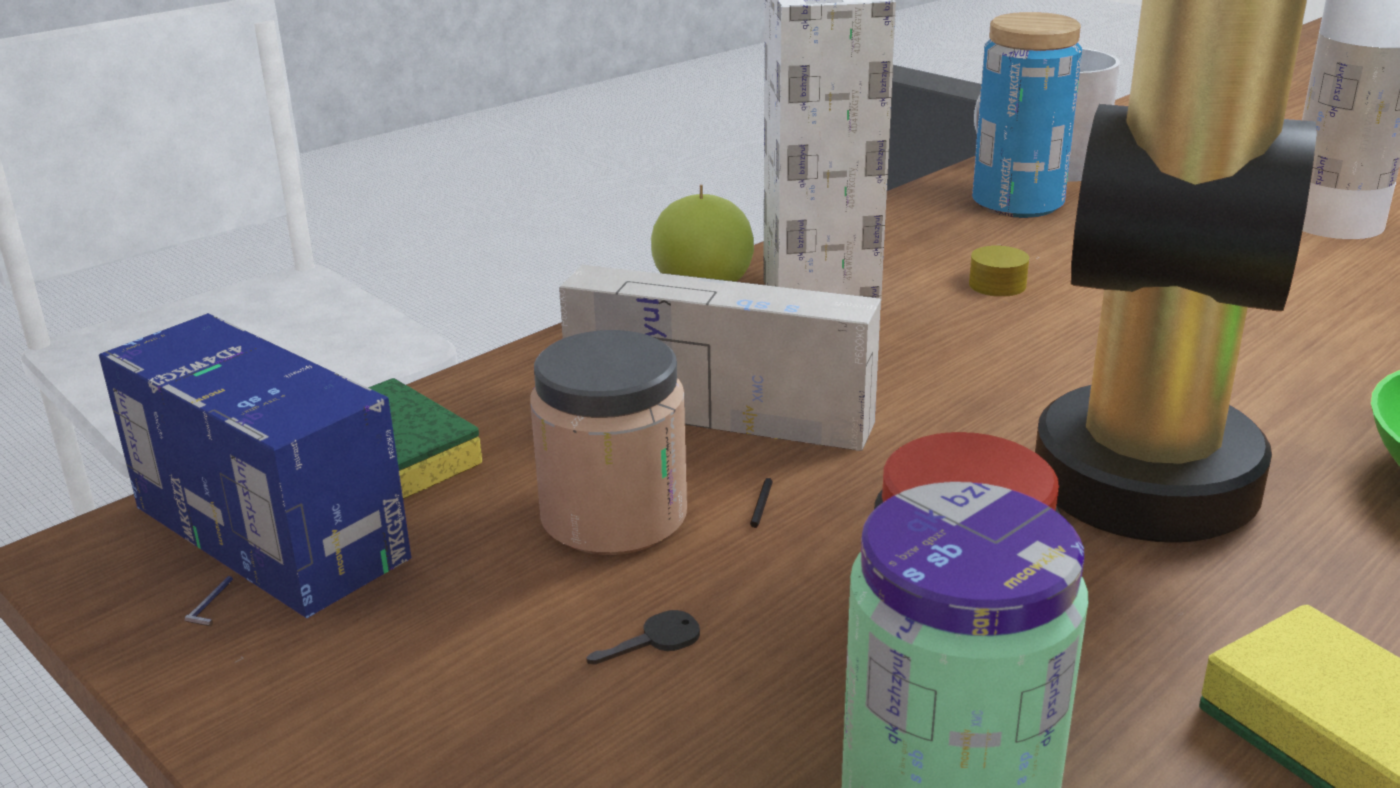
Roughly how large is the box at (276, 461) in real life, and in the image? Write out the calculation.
True size ≈ 18.8 cm
Endpoints: (107, 351), (409, 548)
Size in the image = √((409 - 107)² + (548 - 351)²) = 361 px
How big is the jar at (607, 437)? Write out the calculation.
True size ≈ 11.6 cm
Endpoints: (604, 330), (612, 554)
Size in the image = √((612 - 604)² + (554 - 330)²) = 224 px
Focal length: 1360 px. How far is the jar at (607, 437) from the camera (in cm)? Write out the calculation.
Distance from the camera = focal length × true size / size in the image = 1360 × 11.6 / 224 = 70.4 cm
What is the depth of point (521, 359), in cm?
90.7
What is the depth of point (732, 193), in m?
3.59
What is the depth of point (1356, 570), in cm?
68.2
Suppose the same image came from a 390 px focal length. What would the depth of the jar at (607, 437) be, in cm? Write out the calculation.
Distance from the camera = focal length × true size / size in the image = 390 × 11.6 / 224 = 20.2 cm
